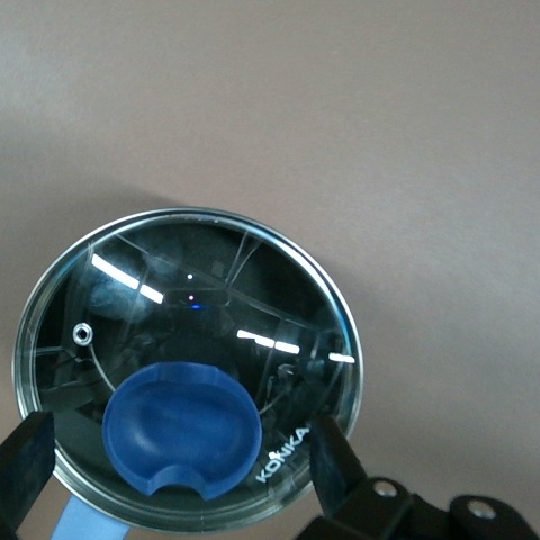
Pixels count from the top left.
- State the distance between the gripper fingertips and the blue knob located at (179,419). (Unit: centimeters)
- Close to 0.8 centimetres.
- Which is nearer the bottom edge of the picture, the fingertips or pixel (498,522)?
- Pixel (498,522) is closer to the bottom edge than the fingertips.
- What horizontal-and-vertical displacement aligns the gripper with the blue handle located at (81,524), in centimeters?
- Approximately 6.0 centimetres to the left and 7.9 centimetres down.
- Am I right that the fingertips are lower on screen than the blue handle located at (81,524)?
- No.
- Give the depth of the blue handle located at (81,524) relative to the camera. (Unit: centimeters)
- 23.5 centimetres, roughly.
